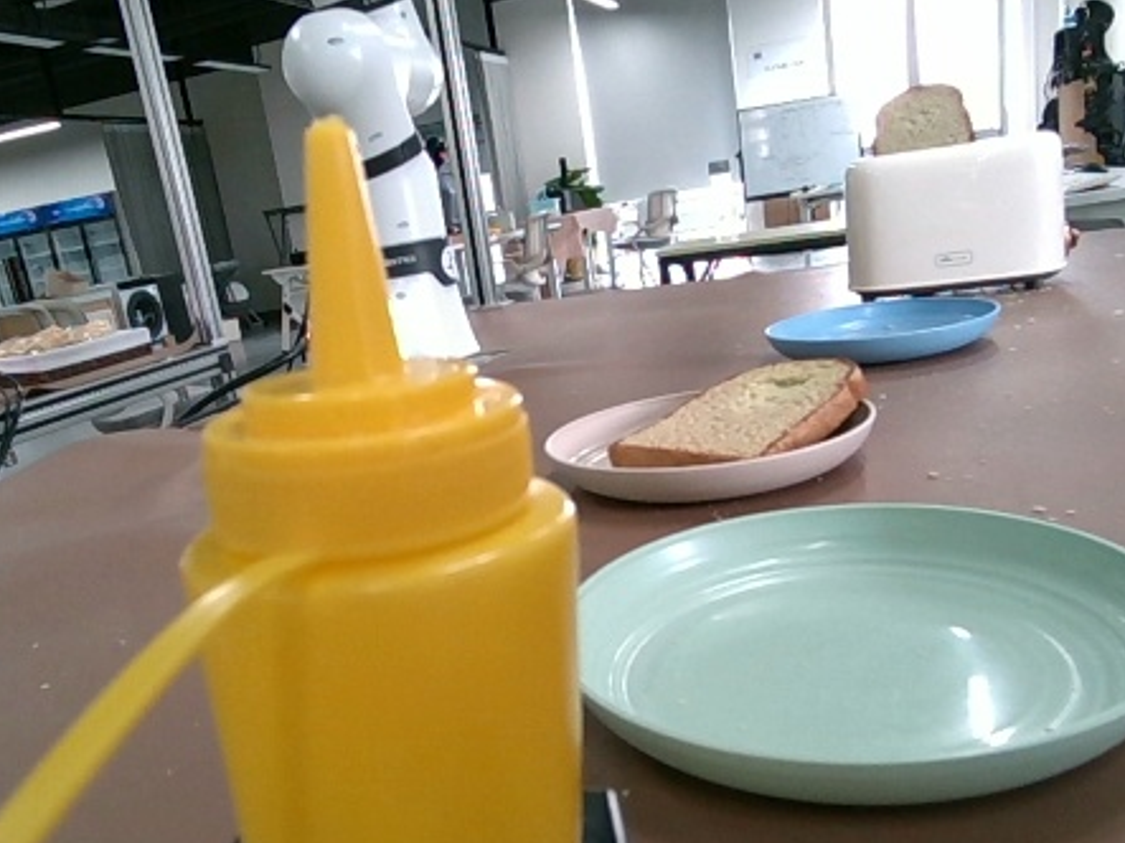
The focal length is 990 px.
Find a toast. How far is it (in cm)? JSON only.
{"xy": [791, 404], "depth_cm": 58.3}
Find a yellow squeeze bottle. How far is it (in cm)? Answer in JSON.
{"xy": [394, 686], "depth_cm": 9.7}
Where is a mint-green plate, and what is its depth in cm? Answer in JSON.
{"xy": [857, 653], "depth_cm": 34.1}
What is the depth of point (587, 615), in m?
0.37
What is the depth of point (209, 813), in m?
0.31
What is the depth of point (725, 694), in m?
0.33
